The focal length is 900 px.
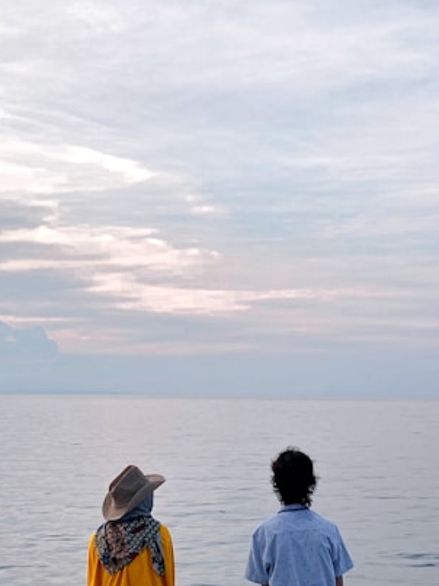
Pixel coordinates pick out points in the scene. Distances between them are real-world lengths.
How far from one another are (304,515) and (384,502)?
2514 cm

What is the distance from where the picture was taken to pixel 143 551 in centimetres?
632

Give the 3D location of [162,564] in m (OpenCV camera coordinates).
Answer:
(-0.41, 1.95, 6.37)

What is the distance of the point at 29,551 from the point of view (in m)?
21.1

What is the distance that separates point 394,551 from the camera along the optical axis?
70.3 ft

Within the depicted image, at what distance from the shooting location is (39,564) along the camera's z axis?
64.1 feet

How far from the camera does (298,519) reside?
651cm

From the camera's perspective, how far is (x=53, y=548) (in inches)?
846

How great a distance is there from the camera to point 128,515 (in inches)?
252

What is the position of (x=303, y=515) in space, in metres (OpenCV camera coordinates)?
(0.61, 1.63, 6.54)

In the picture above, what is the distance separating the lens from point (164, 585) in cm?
643

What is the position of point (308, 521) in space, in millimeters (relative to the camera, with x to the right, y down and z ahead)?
(655, 1672, 6526)

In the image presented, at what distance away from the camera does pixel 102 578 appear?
6.38 m
